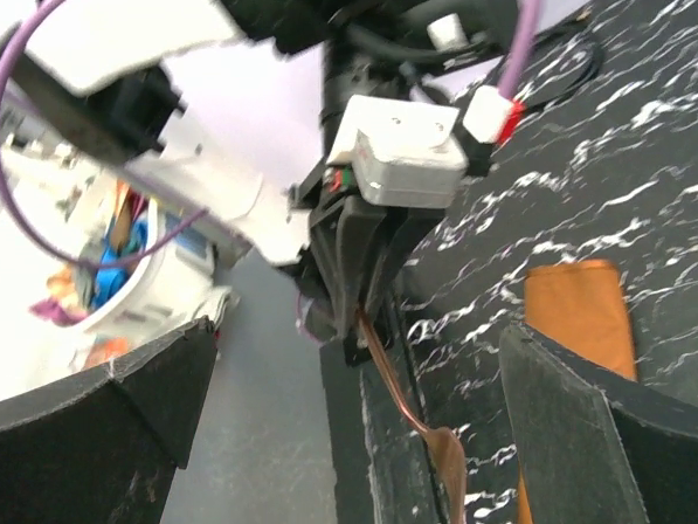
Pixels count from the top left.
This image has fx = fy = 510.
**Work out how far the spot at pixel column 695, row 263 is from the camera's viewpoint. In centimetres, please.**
43.3

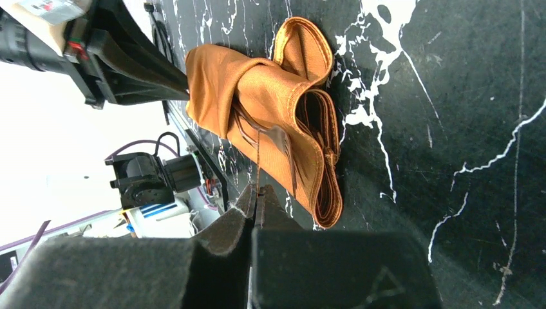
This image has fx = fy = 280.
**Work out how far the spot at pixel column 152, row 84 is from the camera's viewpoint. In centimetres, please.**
28.5

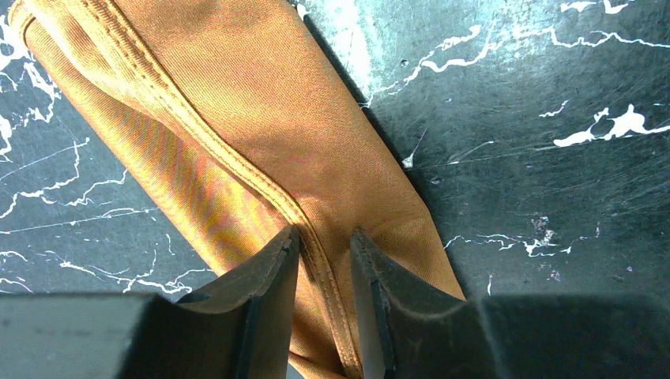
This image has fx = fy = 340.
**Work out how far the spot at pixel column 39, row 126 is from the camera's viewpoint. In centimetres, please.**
18.4

